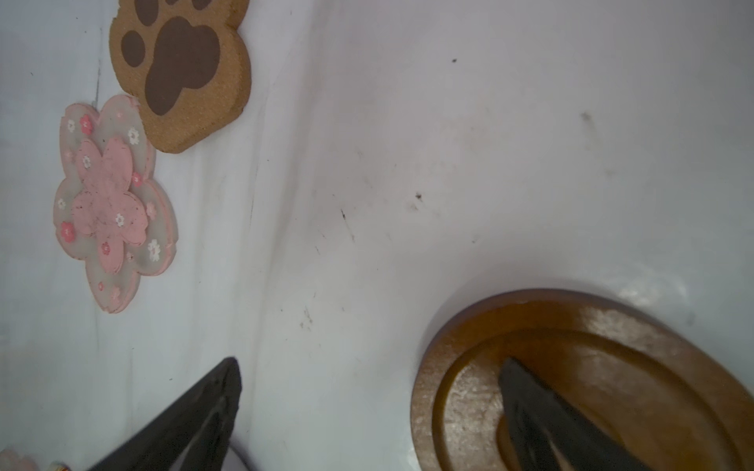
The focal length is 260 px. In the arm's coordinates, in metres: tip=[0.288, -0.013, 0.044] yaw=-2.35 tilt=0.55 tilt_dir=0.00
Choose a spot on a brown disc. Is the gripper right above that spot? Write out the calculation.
Brown disc: pixel (612, 326)
Going straight down, the gripper lands at: (391, 330)
Gap right in the picture ≈ 0.077 m
Gap up in the picture ≈ 0.020 m
Picture right, in the arm's axes = (cos(yaw), sin(yaw)) = (cos(-2.35), sin(-2.35)) = (-0.703, -0.711)
Picture up, in the arm's axes = (-sin(yaw), cos(yaw)) = (0.711, -0.703)
Move = gap right * picture right + gap up * picture up = 0.077 * (-0.703, -0.711) + 0.020 * (0.711, -0.703) = (-0.040, -0.069) m
New position = tip + move = (0.288, -0.013) + (-0.040, -0.069) = (0.248, -0.082) m
Length of the move = sqrt((-0.040)^2 + (-0.069)^2) = 0.080 m
Lined up (within 0.02 m)? 0.080 >= 0.02, so no
